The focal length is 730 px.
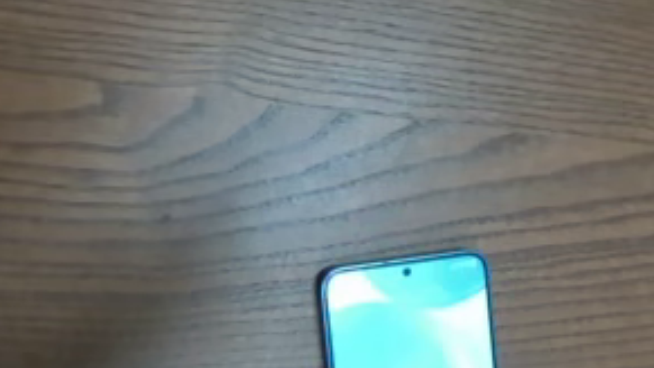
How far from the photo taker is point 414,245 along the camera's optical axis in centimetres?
32.0

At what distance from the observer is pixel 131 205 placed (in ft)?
0.952

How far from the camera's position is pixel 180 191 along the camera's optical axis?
0.968ft

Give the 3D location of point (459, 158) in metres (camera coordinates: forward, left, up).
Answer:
(0.326, -0.059, 0.012)

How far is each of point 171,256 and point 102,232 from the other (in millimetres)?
29

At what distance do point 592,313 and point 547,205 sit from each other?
2.23 inches

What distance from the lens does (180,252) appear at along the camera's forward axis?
29.5cm

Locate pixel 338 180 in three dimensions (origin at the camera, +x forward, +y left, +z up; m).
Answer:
(0.311, -0.005, 0.001)

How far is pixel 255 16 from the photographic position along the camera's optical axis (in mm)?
303

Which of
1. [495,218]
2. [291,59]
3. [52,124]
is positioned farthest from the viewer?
[495,218]

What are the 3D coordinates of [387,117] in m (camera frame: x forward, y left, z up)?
(0.317, -0.026, 0.029)

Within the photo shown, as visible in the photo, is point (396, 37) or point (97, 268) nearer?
point (97, 268)

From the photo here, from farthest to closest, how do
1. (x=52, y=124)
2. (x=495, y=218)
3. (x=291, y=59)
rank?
(x=495, y=218) → (x=291, y=59) → (x=52, y=124)

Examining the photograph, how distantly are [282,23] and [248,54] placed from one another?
2.0 centimetres

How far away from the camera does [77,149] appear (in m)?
0.285

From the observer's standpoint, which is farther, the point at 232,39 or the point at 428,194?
the point at 428,194

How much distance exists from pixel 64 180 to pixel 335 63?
12.0 cm

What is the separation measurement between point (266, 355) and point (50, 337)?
85mm

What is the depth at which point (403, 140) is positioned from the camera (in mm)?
319

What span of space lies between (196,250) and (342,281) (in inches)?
2.41

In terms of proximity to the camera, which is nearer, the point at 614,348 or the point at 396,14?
the point at 396,14

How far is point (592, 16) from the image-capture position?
1.127ft

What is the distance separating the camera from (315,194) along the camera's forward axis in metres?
0.309
